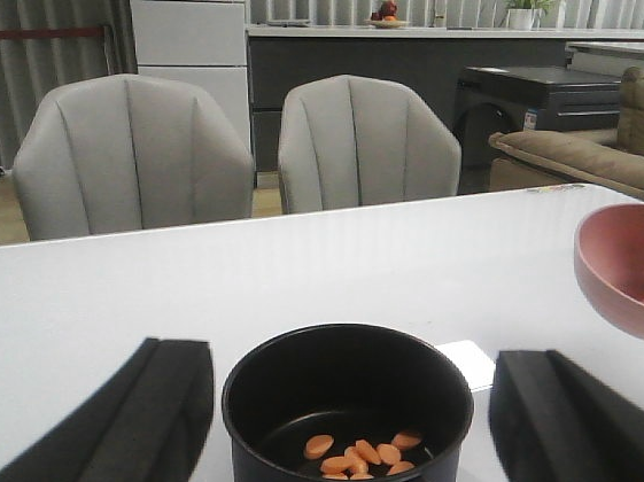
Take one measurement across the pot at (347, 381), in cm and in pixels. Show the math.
Real size ≈ 14.0 cm
Edge pixels: (231, 437), (464, 437)
Size in the image = 464 - 231 = 233 px
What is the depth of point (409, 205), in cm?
98.2
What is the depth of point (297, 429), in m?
0.463
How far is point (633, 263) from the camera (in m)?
0.471
